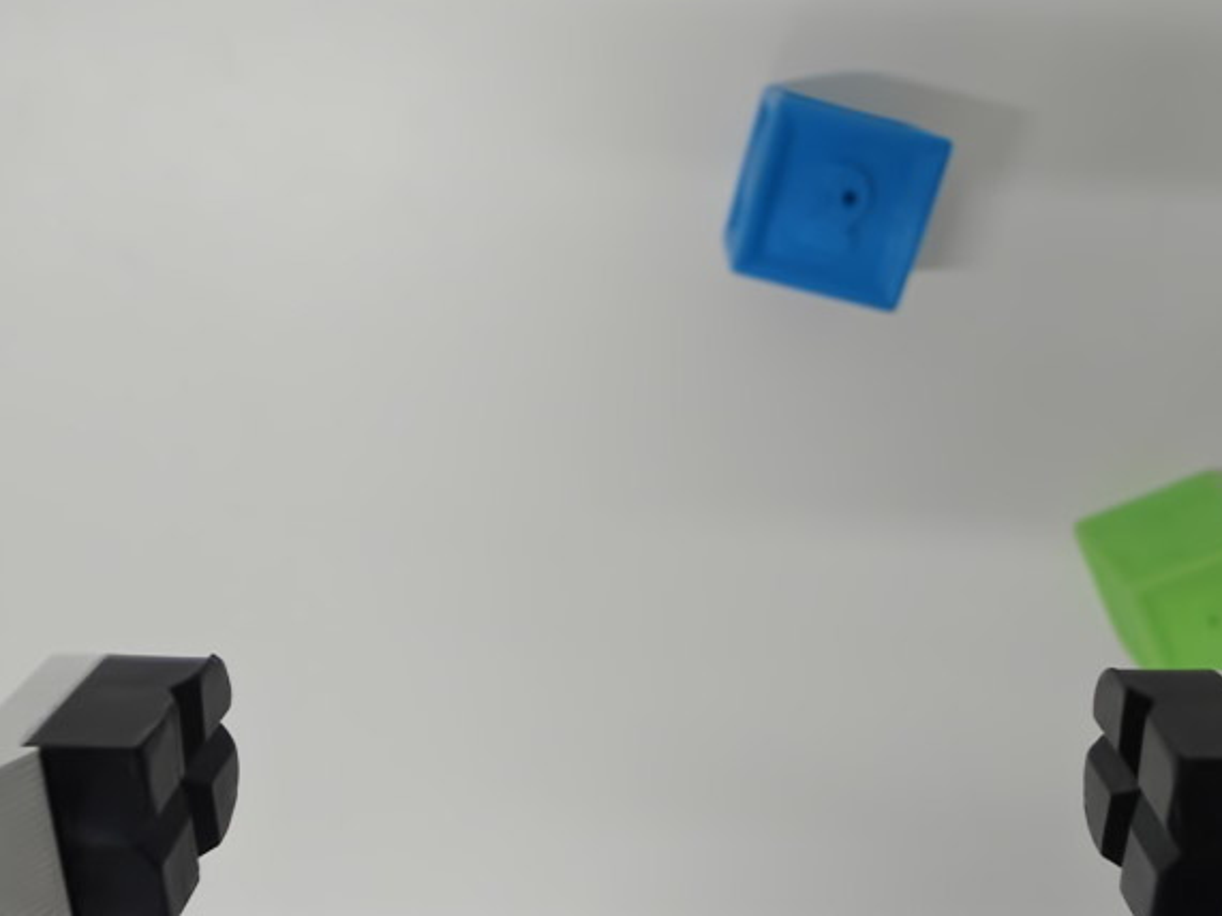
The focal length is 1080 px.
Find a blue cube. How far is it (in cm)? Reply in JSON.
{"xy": [835, 193], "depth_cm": 32.7}
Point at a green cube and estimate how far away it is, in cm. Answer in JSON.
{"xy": [1197, 574], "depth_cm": 35.8}
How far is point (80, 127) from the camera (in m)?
0.369
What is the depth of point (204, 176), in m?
0.374
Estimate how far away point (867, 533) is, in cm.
41.3
